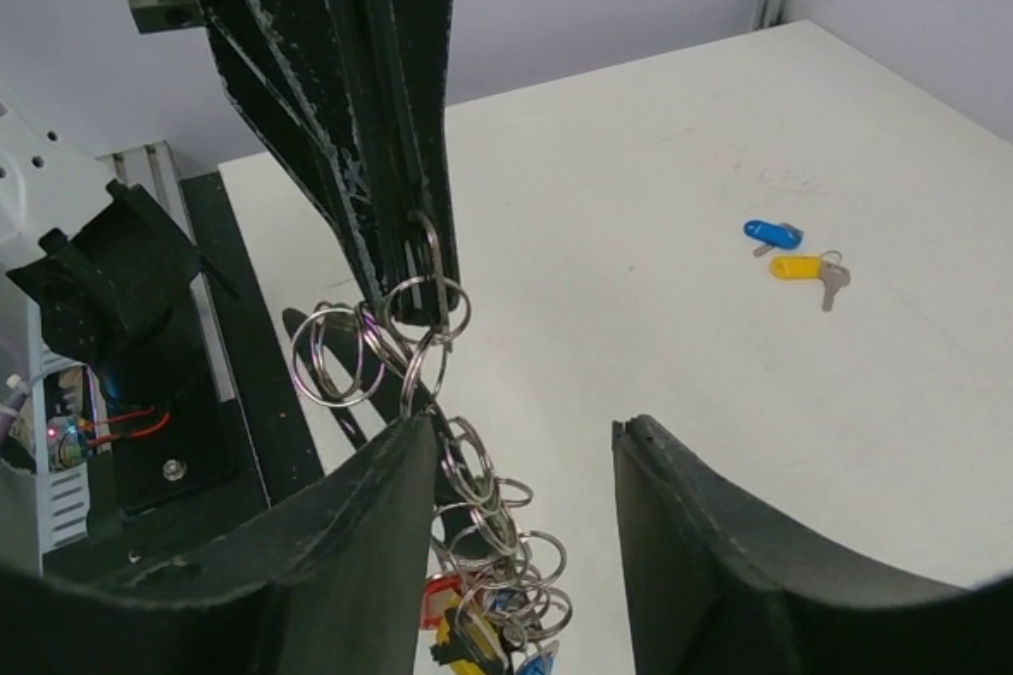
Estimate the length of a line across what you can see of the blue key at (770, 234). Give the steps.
Actual span ≈ 4.8 cm
Edges: (744, 231), (802, 238)
Span in pixels = sqrt((802 - 744)^2 + (238 - 231)^2) = 58 px
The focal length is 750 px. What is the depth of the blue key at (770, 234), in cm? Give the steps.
Distance = focal length * actual span / span in pixels = 750 * 4.8 / 58 = 62.1 cm
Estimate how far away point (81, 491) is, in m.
0.459
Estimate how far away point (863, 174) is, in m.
0.684
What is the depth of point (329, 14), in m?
0.136
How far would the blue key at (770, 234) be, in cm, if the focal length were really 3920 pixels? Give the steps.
Distance = focal length * actual span / span in pixels = 3920 * 4.8 / 58 = 324.4 cm
